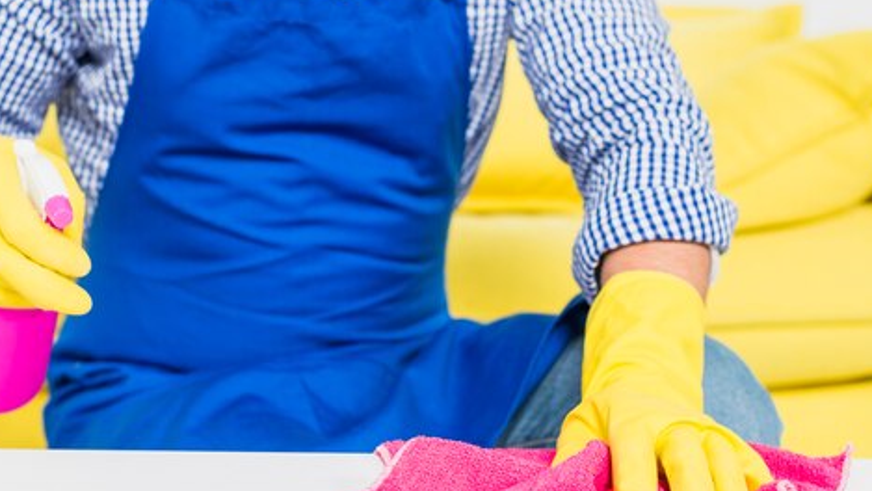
The estimated depth of the blue jeans at pixel x=716, y=385 from the camera is 1.90 metres.
A straight line from the yellow rubber glove at pixel x=657, y=406 to the blue jeans at pixel x=716, y=385 would be 0.23 metres long.
In camera coordinates, the pink spray bottle at pixel x=0, y=333 has a depth of 1.81 metres.
From where the picture was taken, the spot at x=62, y=419 is about 2.12 metres away.
Of the yellow rubber glove at pixel x=657, y=406 and the blue apron at pixel x=290, y=229, the one in front from the camera's view is the yellow rubber glove.
The distance between the lens and the spot at x=326, y=222 is 2.08 metres.
